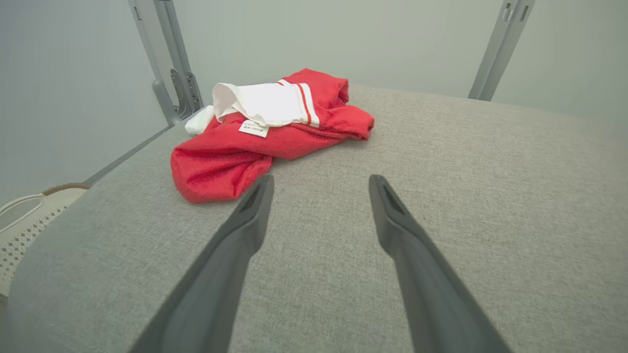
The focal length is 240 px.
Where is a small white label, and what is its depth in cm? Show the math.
Pixel: (253, 128)
Endpoints: (241, 124), (267, 132)
Apparent size = √((267 - 241)² + (132 - 124)²) = 27 px
Physical size ≈ 2.6 cm
Depth = focal length · physical size / apparent size = 240 · 2.6 / 27 = 23.1 cm
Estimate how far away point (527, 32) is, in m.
0.573
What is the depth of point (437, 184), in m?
0.232
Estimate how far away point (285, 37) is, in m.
0.732
